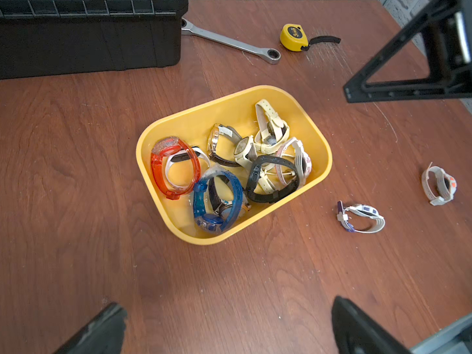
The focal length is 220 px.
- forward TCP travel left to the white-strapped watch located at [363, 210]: 21.5cm
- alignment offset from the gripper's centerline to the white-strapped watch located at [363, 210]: 19.9cm right, 10.1cm down
